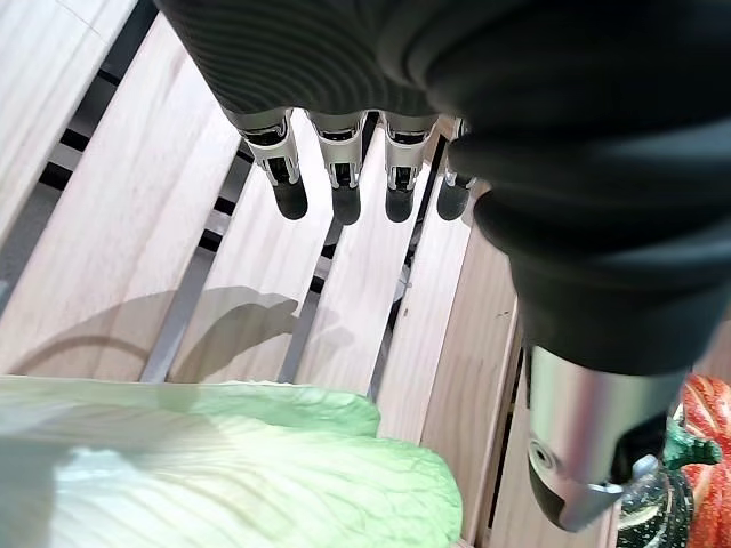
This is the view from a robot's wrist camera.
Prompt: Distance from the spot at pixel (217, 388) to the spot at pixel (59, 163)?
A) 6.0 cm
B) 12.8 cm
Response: B

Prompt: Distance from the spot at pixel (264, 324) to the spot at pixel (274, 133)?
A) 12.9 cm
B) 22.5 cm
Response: A

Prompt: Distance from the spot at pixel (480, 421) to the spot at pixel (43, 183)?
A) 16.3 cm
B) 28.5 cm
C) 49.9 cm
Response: B

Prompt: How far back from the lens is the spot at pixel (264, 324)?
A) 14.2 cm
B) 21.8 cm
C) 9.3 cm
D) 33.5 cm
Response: B

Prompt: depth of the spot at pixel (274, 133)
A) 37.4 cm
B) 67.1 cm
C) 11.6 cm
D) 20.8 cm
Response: C

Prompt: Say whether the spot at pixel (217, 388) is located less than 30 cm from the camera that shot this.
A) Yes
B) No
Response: A

